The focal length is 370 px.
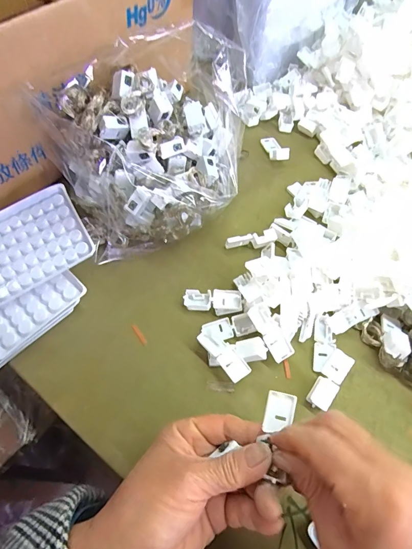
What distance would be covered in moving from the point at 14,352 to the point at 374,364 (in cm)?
32.9

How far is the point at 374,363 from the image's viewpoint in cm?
34.8

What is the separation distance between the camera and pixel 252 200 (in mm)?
442

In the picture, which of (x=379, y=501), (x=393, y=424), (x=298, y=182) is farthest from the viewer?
(x=298, y=182)

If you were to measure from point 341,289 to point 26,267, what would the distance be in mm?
299

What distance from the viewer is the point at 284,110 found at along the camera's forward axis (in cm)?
49.9

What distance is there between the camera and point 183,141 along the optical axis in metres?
0.36

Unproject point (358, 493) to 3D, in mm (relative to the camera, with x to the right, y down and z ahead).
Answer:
(73, 104, 174)

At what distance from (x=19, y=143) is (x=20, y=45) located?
90 millimetres

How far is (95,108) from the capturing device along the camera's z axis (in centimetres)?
34.4

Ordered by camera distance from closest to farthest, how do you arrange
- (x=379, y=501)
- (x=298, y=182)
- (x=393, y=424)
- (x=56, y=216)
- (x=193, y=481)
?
(x=379, y=501) → (x=193, y=481) → (x=393, y=424) → (x=56, y=216) → (x=298, y=182)

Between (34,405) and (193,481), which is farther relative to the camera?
(34,405)

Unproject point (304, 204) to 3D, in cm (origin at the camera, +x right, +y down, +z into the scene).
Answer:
(11.5, -8.1, 42.6)

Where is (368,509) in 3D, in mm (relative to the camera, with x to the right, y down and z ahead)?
(75, 109, 170)

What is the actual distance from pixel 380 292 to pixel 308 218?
0.12 metres

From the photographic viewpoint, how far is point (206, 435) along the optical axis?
25.9 centimetres

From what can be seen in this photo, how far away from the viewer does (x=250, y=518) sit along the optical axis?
0.23 meters

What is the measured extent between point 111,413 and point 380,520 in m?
0.22

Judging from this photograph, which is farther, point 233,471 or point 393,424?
point 393,424

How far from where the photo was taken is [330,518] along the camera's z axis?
0.19 meters

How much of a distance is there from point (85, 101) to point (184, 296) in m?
0.20

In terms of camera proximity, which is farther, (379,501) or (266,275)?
(266,275)

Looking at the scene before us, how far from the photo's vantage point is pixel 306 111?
490mm
